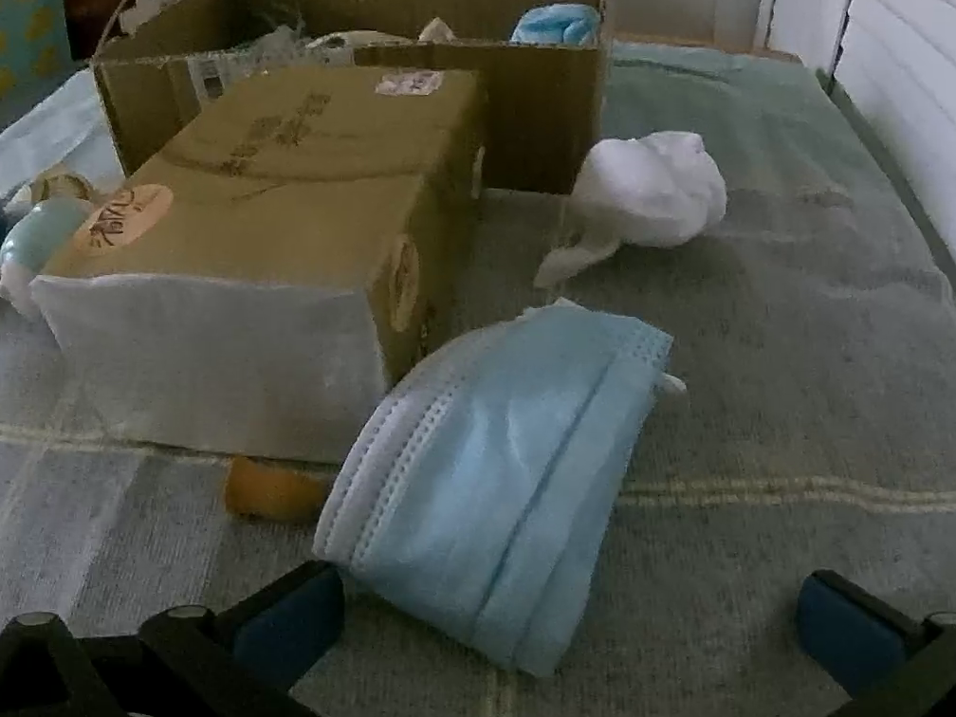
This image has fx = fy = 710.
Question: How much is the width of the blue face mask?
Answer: 53 millimeters

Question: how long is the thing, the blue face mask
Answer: 77 millimeters

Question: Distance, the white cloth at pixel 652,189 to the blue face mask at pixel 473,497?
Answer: 115 millimeters

